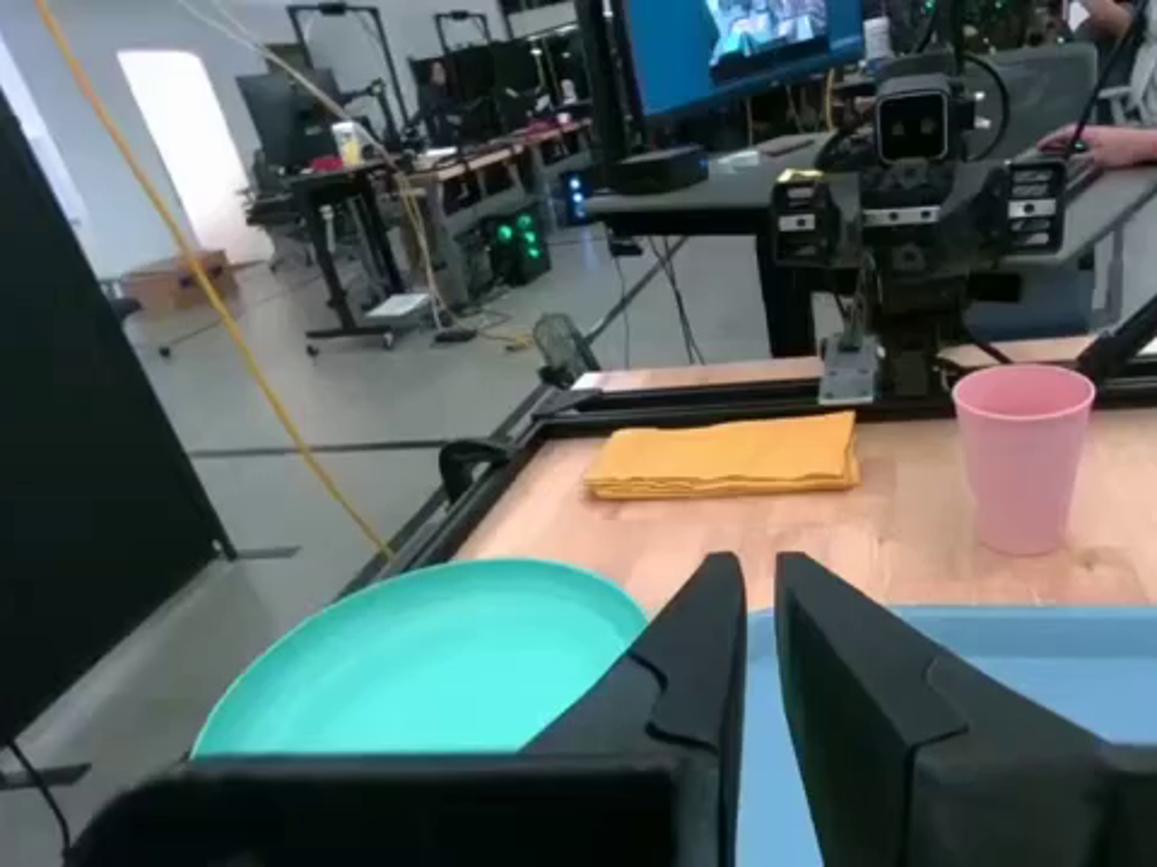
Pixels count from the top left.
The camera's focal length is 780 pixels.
[request] If this image were displayed mirrored, would the cup show up on the right or left half?
[reply] left
[request] Suppose the cup and a cup placed at the exact middle of the image trade positions. Which way does the cup travel, left or right?
[reply] right
